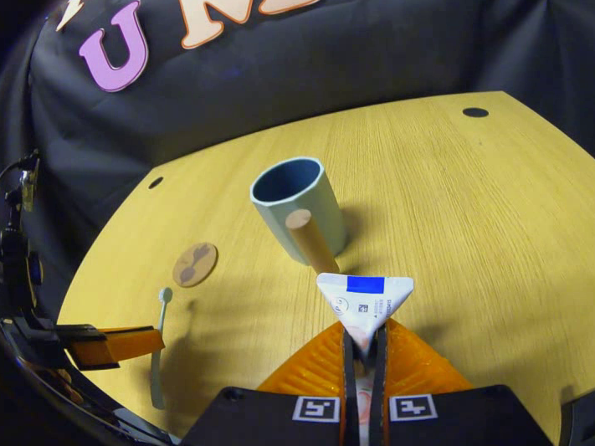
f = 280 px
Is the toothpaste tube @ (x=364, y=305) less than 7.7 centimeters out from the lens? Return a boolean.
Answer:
False
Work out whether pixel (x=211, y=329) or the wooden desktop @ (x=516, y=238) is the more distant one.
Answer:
Pixel (x=211, y=329).
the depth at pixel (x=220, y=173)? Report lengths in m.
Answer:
About 0.563 meters.
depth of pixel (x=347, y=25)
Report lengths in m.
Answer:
About 0.459 meters.
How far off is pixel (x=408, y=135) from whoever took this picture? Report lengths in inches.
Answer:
About 16.4 inches.
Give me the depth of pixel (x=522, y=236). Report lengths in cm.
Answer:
About 20.2 centimeters.
